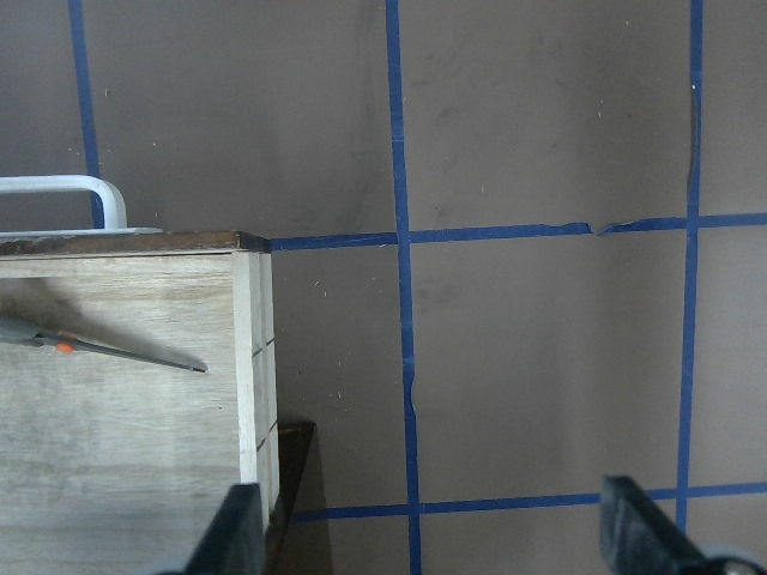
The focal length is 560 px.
how much do we shift the wrist sideways to center the fingers on the handle near (x=28, y=185)
Answer:
21 centimetres left.
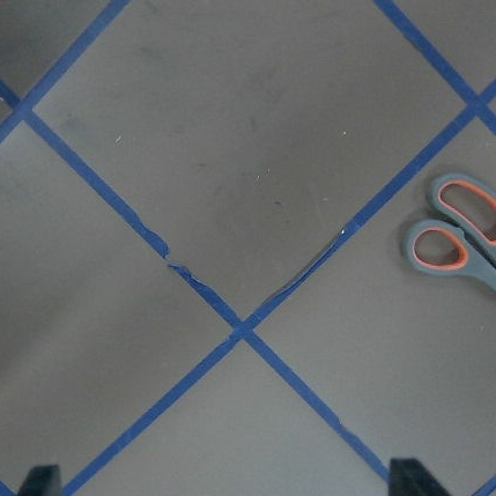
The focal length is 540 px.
how much do we shift the wrist sideways to center the fingers on the scissors near (x=486, y=259)
Answer:
21 centimetres right.
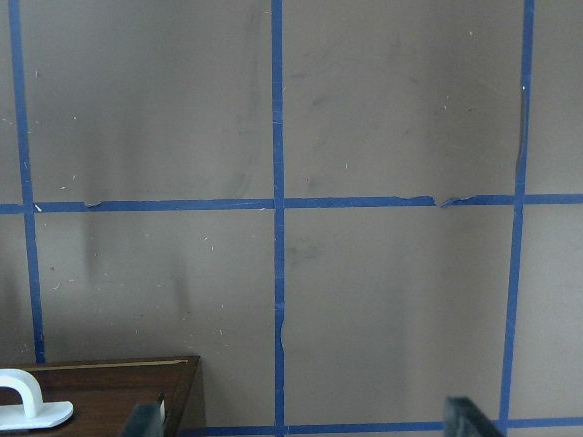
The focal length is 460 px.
how much do we shift the wrist sideways to center the fingers on the handle
Answer:
20 centimetres left.
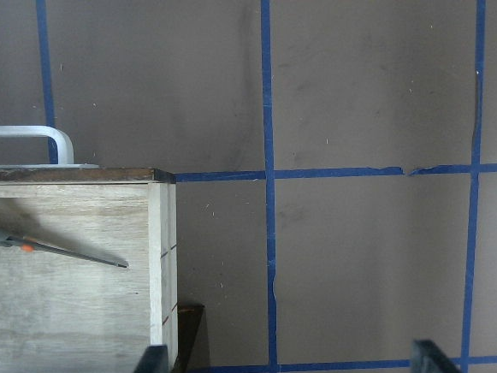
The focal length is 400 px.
how much do we shift the wrist sideways to center the fingers on the handle near (x=20, y=132)
Answer:
20 centimetres left.
